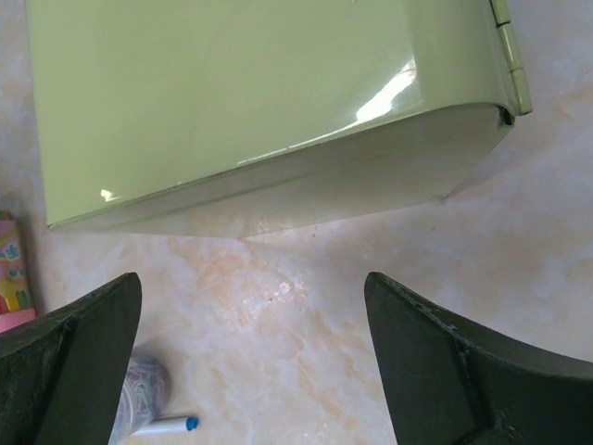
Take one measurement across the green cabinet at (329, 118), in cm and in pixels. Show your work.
Real size ~ 14.8 cm
Edges: (37, 118), (516, 118)
Size in the image = 516 - 37 = 479 px
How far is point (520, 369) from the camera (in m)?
0.06
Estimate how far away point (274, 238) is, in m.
0.30
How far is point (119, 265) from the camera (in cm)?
34.2
